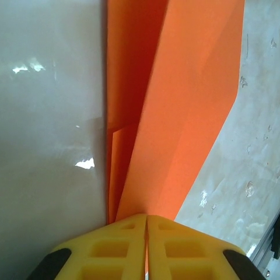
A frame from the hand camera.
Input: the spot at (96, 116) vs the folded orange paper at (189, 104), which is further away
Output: folded orange paper at (189, 104)
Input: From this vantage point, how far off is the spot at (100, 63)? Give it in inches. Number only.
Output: 2.7
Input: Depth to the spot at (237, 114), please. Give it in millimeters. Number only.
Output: 144
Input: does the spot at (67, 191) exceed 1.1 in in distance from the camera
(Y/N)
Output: Y
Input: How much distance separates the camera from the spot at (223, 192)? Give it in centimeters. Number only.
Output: 15.3
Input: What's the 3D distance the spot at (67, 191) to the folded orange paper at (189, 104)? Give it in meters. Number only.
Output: 0.061
